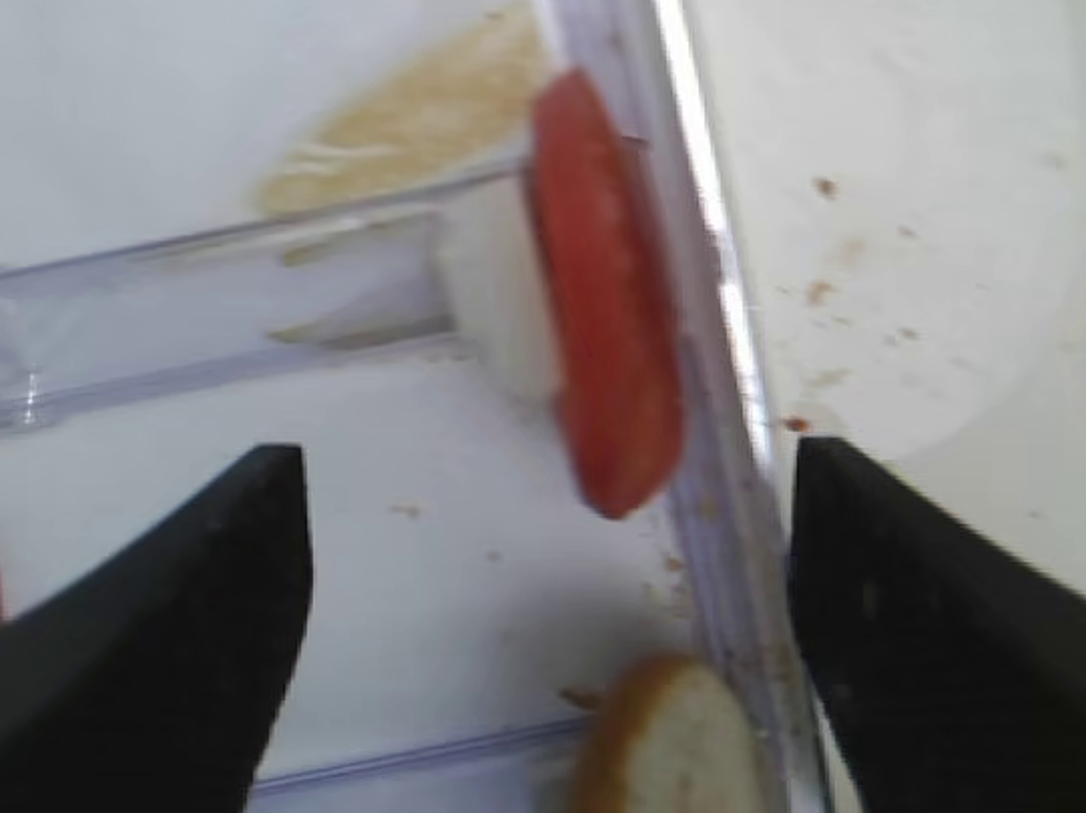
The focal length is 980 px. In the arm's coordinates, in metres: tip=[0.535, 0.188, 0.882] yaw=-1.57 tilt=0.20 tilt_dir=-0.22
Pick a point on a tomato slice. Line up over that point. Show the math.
Tomato slice: at (619, 396)
Spot straight below the gripper: (534, 388)
Gap right in the picture ≈ 0.015 m
Gap up in the picture ≈ -0.001 m
Picture right, in the arm's axes = (cos(yaw), sin(yaw)) = (cos(-1.57), sin(-1.57)) = (0.001, -1.000)
Picture up, in the arm's axes = (-sin(yaw), cos(yaw)) = (1.000, 0.001)
Move = gap right × picture right + gap up × picture up = 0.015 × (0.001, -1.000) + (-0.001) × (1.000, 0.001) = (-0.001, -0.015) m
Target = tip + move = (0.535, 0.188) + (-0.001, -0.015) = (0.534, 0.173) m
Distance to move = √((-0.001)² + (-0.015)²) = 0.015 m
Lined up already (within 0.02 m)? 0.015 < 0.02, so yes
